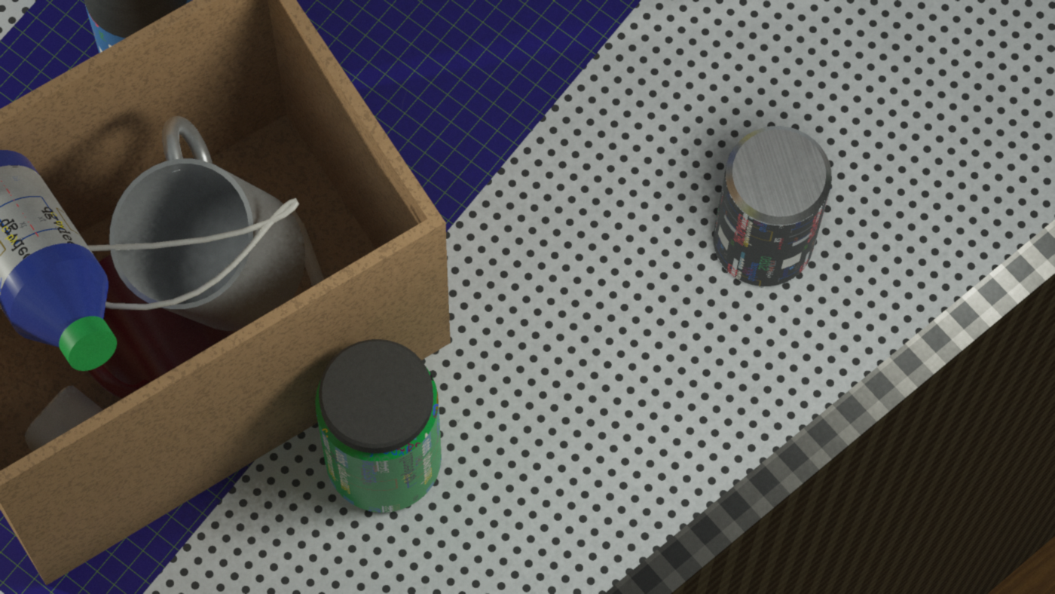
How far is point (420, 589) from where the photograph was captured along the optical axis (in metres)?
1.956

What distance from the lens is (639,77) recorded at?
207.3 centimetres

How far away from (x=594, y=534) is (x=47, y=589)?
0.347 metres

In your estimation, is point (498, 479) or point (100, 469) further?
point (498, 479)

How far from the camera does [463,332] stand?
201.2 cm

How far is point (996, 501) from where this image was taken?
2106mm

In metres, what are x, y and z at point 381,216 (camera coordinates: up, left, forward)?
(0.050, 0.091, 1.940)

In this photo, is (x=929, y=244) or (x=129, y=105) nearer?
(x=129, y=105)

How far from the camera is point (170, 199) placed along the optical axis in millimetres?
1900

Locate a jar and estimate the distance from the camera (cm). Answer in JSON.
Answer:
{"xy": [379, 425], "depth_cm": 184.4}

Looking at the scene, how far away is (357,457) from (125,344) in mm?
177

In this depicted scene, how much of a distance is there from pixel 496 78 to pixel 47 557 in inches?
17.42

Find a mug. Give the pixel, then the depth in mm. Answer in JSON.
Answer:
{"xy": [200, 212], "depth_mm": 1934}

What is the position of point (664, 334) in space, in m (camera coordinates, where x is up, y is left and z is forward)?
(-0.024, -0.089, 2.013)

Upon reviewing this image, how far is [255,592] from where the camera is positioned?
6.410 ft

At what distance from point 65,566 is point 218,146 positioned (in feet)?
0.973

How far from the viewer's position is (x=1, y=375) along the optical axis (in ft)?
6.549

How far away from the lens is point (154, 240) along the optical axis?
1.908 meters
